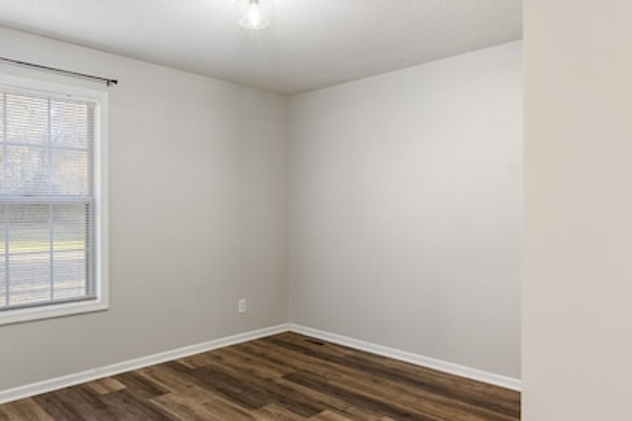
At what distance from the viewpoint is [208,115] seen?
4.34 metres

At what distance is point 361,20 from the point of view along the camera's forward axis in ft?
10.2

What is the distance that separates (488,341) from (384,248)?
1149mm

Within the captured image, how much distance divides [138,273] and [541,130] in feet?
11.4

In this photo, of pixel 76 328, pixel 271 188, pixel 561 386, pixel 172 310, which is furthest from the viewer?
pixel 271 188

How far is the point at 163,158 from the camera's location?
13.1ft

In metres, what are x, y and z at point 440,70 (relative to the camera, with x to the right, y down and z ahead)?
(1.03, -1.17, 3.96)

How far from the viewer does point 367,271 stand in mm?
4438

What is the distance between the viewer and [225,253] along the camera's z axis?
177 inches

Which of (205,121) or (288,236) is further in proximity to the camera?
(288,236)

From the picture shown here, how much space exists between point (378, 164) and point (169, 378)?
258 cm

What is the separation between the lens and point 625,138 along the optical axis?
36.4 inches

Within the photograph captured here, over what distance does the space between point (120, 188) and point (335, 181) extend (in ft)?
6.76

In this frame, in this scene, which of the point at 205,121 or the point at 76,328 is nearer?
the point at 76,328

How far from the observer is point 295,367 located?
154 inches

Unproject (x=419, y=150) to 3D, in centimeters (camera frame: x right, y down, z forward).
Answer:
(88, -51, 408)

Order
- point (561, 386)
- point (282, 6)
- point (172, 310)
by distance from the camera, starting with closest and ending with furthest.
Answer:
point (561, 386)
point (282, 6)
point (172, 310)

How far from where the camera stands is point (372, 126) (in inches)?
173

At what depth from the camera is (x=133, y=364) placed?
375cm

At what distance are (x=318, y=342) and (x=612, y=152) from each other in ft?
13.2

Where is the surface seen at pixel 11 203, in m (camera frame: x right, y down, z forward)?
(-2.15, -0.05, 3.12)

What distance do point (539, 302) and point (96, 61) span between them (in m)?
3.61

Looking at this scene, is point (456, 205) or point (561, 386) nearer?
point (561, 386)
